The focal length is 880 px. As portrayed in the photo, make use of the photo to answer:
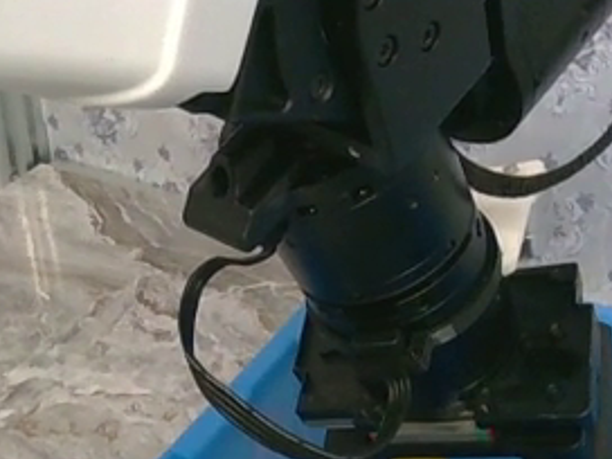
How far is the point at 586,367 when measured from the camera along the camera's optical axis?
10.91 inches

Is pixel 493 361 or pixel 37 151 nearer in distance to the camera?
pixel 493 361

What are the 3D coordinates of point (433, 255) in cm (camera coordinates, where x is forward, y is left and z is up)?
(24.2, -3.4, -0.8)

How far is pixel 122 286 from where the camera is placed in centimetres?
57.4

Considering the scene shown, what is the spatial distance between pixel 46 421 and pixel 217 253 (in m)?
0.192

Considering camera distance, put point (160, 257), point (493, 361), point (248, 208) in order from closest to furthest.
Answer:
1. point (248, 208)
2. point (493, 361)
3. point (160, 257)

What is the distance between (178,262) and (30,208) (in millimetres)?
139

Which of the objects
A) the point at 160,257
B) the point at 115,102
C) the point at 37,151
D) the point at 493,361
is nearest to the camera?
the point at 115,102

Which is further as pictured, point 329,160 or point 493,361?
point 493,361

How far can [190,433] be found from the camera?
1.011 feet

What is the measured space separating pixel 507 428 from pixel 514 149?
1.057ft

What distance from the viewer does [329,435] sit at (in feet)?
0.999

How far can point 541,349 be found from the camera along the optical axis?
11.28 inches

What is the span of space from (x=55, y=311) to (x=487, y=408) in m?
0.347

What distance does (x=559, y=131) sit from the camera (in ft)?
1.819

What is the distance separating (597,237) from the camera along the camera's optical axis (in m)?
0.572

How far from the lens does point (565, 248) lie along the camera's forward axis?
585 millimetres

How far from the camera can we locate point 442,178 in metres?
0.236

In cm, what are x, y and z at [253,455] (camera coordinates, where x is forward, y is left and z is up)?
(34.3, 2.1, -9.0)

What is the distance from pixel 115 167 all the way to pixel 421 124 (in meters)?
0.570

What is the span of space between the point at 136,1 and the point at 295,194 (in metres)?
0.094

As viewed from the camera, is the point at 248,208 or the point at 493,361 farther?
the point at 493,361

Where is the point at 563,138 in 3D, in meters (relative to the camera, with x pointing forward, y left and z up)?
(0.555, -0.153, 0.053)
